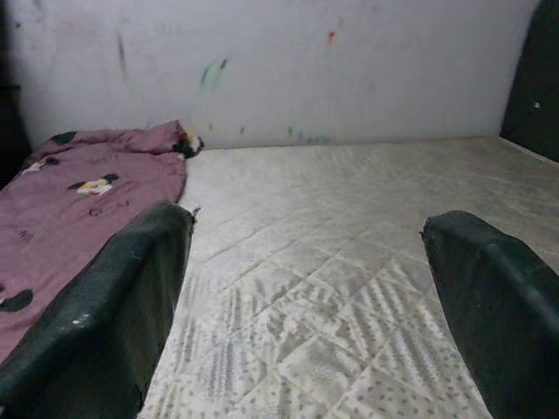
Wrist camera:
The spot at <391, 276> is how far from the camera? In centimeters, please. 67.9 centimeters.
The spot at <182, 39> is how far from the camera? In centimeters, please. 120.4 centimeters.
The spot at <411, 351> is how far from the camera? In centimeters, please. 52.6 centimeters.
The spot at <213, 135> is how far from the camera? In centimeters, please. 135.7 centimeters.
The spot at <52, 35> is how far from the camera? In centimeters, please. 116.7 centimeters.
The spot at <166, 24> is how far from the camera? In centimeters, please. 118.1 centimeters.
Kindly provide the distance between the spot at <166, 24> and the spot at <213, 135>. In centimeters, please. 40.0 centimeters.
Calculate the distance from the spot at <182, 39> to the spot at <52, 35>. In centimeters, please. 41.6 centimeters.
